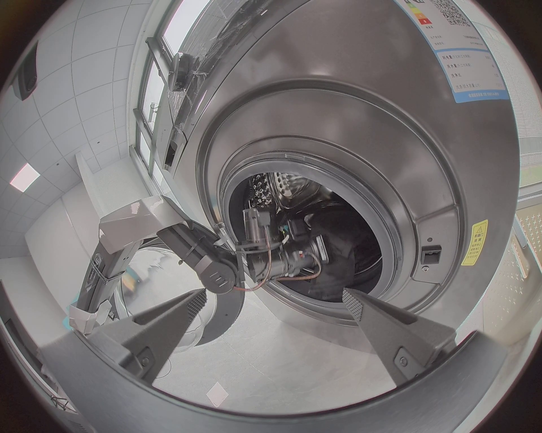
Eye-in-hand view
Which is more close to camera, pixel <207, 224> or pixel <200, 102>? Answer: pixel <200, 102>
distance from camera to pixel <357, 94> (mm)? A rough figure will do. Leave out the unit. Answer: 76
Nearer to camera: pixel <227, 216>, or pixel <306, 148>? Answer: pixel <306, 148>
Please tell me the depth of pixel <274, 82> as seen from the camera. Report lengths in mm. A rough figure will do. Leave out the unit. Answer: 100
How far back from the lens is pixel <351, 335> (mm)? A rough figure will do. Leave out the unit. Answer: 290
